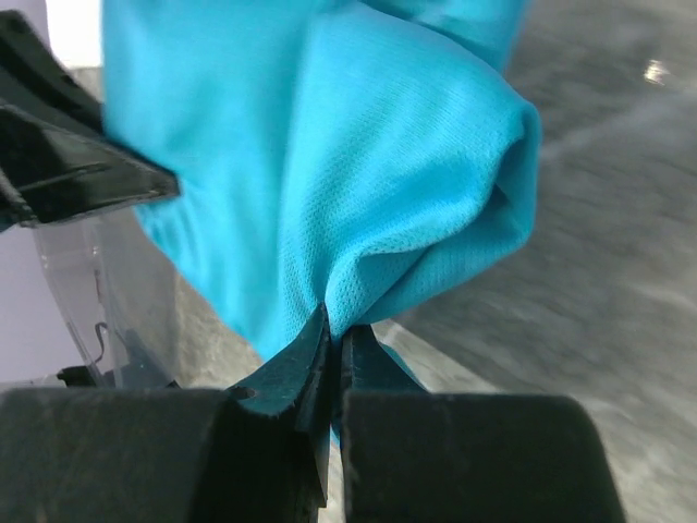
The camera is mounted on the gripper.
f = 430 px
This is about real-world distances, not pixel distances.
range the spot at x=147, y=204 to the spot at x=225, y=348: 254 mm
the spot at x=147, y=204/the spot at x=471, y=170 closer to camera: the spot at x=471, y=170
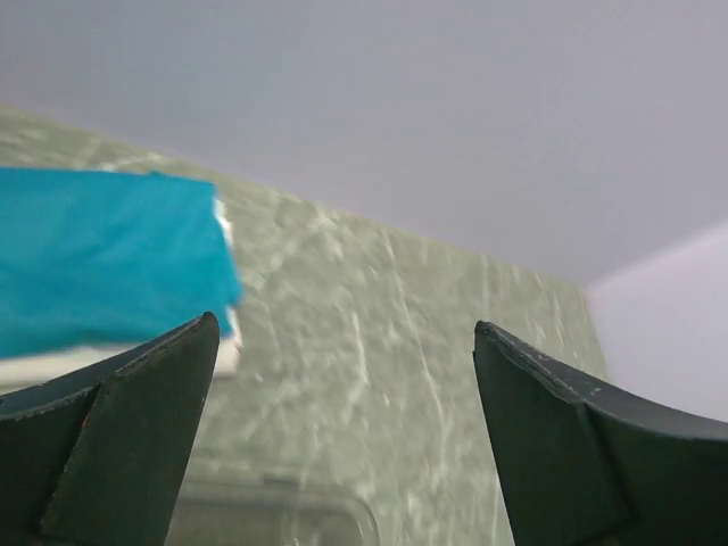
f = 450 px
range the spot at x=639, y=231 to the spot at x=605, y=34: 491 mm
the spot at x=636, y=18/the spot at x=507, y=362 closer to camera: the spot at x=507, y=362
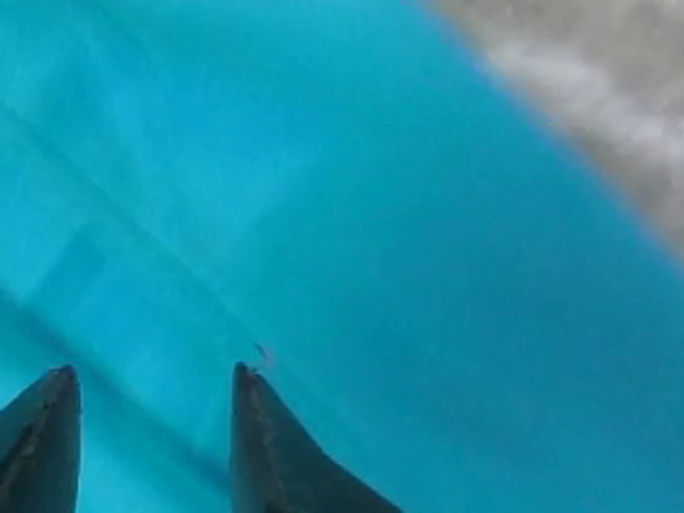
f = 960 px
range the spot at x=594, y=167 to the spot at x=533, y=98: 21 mm
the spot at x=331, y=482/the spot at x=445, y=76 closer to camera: the spot at x=331, y=482
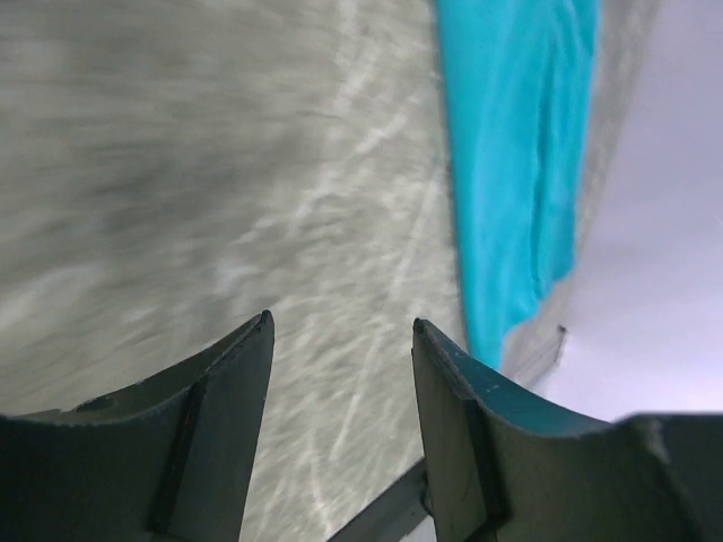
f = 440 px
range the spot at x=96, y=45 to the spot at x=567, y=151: 425 mm
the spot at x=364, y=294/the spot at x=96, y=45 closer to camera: the spot at x=96, y=45
